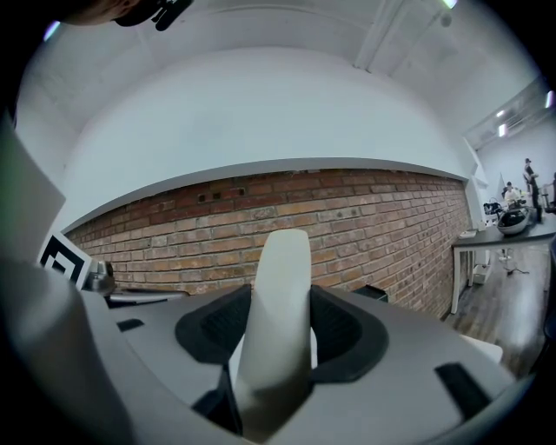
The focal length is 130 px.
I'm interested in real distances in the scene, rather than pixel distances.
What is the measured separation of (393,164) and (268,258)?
91.0 centimetres

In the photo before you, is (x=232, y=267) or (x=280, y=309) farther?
(x=232, y=267)

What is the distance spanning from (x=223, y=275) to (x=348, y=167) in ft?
2.623

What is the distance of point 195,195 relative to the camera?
574mm

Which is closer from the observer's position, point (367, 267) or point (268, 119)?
point (268, 119)

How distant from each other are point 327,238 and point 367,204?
31.6cm

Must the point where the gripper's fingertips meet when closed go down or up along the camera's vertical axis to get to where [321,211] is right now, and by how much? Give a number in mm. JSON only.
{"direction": "up", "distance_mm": 105}

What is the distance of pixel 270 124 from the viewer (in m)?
0.516

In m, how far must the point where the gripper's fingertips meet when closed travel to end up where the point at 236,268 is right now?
0.488

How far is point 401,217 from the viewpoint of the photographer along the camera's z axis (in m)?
0.655

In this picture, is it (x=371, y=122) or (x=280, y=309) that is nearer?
(x=280, y=309)

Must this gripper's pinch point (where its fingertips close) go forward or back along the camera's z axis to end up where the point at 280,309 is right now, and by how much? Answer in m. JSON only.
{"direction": "back", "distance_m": 0.023}

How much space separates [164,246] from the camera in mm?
521

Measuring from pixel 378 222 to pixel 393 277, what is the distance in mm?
336

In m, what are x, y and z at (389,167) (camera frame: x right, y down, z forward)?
(0.659, -0.333, 0.623)

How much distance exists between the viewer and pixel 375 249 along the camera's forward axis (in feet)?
1.981

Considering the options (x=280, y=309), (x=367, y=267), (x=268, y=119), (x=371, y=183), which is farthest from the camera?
(x=371, y=183)

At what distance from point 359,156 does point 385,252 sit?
53.0 centimetres

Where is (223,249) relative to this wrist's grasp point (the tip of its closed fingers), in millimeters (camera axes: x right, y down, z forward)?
(-242, 64, 438)

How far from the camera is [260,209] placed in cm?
58.9

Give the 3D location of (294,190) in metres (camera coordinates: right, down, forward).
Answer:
(0.069, -0.152, 0.617)

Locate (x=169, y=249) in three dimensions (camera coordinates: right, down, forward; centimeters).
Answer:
(-53.6, 12.9, 52.0)

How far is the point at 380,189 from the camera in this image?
0.670 m

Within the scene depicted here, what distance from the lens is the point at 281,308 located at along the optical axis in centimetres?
8.4

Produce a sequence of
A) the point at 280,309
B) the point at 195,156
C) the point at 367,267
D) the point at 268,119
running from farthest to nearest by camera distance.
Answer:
the point at 367,267
the point at 268,119
the point at 195,156
the point at 280,309

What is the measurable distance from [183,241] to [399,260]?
46.04 inches

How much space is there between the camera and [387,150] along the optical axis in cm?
55.9
